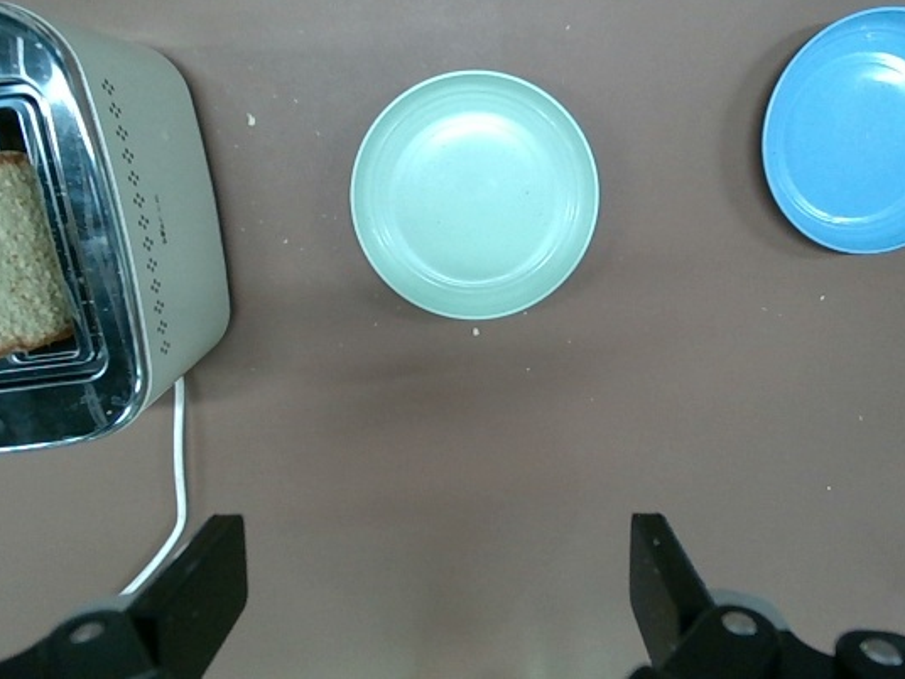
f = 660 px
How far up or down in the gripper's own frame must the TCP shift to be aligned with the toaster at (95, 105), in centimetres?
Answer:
Move 14.1 centimetres up.
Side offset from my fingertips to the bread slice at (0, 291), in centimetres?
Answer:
Estimate: 24.3 centimetres left.
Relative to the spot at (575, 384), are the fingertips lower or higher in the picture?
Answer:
In the picture, the fingertips appear lower than the spot at (575, 384).
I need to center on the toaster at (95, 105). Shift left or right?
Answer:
That's left.
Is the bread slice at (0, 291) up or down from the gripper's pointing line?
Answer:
It's up.
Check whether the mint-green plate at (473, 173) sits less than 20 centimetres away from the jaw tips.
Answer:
No.
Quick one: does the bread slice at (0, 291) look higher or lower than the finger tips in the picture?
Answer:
The bread slice at (0, 291) is higher in the picture.
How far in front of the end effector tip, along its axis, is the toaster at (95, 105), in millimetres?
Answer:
207 millimetres from the fingertips.
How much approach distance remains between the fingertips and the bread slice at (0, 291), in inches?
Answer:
About 7.1 inches, forward only.
